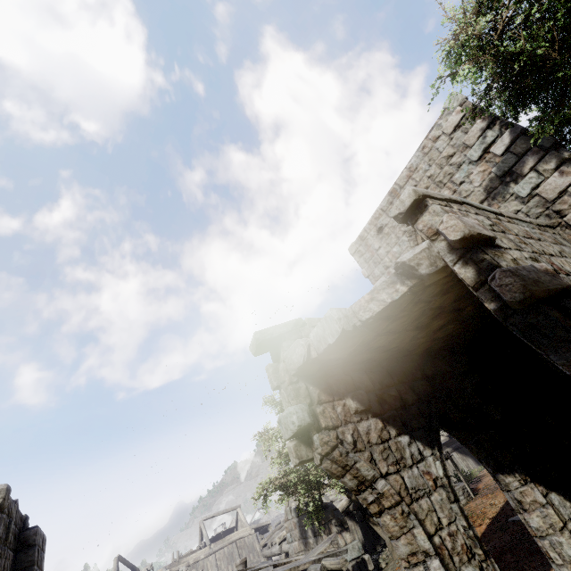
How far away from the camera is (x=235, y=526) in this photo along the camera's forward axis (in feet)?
125

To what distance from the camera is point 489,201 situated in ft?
24.4

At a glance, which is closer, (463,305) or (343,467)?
(343,467)

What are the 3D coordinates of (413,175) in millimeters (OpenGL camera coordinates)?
(4204, 3618, -9375)

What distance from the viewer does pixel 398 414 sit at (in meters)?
5.22

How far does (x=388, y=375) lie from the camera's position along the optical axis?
5.80 meters

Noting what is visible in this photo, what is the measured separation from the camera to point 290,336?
18.1 feet

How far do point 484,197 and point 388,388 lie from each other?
18.9 ft

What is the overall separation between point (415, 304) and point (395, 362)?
7.43 feet

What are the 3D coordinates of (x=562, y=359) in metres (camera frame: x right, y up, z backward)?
(2.69, -0.72, -2.77)

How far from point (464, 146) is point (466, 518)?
858 centimetres

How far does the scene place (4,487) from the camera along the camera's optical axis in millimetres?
5340

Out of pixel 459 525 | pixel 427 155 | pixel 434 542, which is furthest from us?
pixel 427 155

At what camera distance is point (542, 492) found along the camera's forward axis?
5258mm

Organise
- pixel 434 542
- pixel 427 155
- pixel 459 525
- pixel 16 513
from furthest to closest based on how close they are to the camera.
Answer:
pixel 427 155 → pixel 16 513 → pixel 459 525 → pixel 434 542

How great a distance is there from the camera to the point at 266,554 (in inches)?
842

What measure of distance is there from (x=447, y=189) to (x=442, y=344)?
4.67 meters

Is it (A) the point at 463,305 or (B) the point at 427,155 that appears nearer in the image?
(A) the point at 463,305

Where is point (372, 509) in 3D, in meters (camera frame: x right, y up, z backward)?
(1.25, -3.22, -4.10)

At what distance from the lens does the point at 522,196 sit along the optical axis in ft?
22.3

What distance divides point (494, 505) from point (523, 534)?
2087 millimetres

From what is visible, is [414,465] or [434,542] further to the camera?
[414,465]

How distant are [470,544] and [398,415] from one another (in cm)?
185
